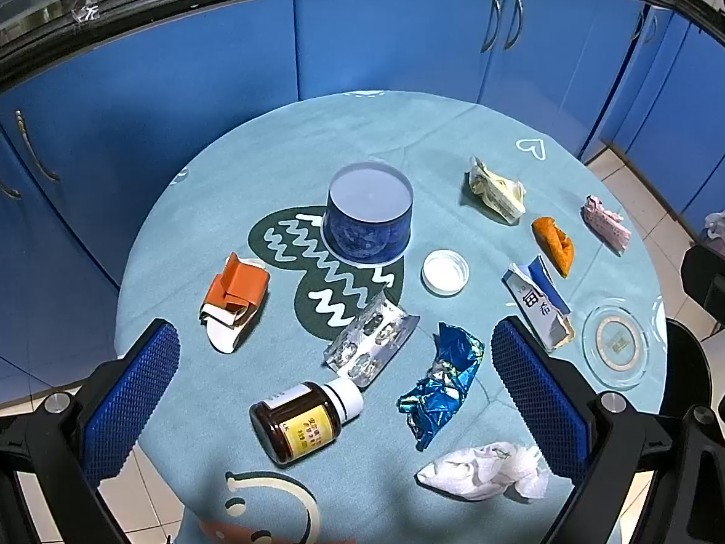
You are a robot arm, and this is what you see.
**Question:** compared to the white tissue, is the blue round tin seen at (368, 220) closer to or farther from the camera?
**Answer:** farther

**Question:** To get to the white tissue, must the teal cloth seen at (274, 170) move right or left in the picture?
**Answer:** right

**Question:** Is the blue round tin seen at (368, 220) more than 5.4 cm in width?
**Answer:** yep

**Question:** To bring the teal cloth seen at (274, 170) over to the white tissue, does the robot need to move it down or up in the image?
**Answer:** down

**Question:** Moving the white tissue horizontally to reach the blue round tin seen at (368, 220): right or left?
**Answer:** left

